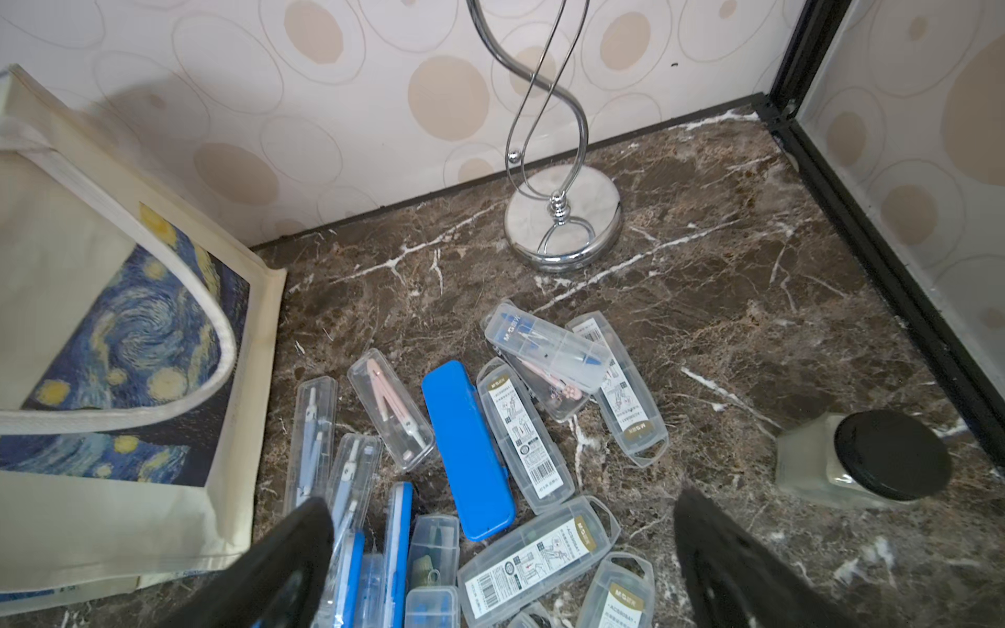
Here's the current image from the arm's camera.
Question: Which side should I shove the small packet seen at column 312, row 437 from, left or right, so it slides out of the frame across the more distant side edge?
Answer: left

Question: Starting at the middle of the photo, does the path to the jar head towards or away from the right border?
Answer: towards

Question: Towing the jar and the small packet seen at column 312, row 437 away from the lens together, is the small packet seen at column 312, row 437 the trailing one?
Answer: no

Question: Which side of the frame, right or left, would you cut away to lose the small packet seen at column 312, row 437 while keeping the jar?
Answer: left

